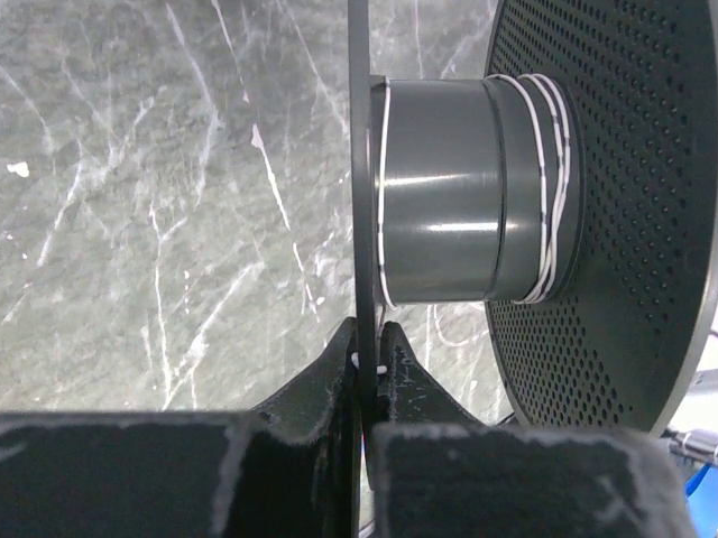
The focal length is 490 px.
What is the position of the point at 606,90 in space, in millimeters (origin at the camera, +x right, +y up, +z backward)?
(70, 51, -131)

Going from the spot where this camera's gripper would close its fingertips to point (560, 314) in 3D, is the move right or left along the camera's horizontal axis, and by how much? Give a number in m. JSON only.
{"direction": "right", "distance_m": 0.060}

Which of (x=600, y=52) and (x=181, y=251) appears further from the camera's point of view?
(x=181, y=251)

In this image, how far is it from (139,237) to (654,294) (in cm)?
38.4

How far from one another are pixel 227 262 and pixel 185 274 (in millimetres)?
36

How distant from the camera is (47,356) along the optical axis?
1.228ft

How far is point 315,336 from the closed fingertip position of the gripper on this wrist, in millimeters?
345

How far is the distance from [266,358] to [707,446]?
829 millimetres

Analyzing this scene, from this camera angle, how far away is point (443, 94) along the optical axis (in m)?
0.151

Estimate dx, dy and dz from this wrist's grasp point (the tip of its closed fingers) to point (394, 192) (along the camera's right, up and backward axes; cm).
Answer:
(0.5, 4.1, 0.8)

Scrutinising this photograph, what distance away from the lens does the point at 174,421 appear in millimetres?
35

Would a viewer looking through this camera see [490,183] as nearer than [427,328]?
Yes

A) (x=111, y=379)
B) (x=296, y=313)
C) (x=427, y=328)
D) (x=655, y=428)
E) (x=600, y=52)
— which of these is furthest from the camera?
(x=427, y=328)

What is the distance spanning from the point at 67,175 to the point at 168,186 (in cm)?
7.0

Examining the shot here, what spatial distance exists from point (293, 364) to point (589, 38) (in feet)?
1.298

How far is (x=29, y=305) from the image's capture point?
1.207 feet

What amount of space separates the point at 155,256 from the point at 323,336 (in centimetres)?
17.4

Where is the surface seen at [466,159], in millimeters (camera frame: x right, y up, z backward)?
(32, 33, -144)

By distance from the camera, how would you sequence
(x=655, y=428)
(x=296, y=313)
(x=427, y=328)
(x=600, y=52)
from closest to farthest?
(x=655, y=428) → (x=600, y=52) → (x=296, y=313) → (x=427, y=328)

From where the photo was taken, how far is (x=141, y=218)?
403 millimetres

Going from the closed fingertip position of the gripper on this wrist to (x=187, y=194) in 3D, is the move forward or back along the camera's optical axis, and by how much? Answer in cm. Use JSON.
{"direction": "forward", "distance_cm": 27.2}

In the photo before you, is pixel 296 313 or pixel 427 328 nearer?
pixel 296 313

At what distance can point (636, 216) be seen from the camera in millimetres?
117

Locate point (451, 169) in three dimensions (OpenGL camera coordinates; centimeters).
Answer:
(2.8, 2.9, -14.3)

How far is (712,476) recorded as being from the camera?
0.847 m

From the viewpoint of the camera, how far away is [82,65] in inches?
14.89

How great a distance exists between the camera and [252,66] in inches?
17.48
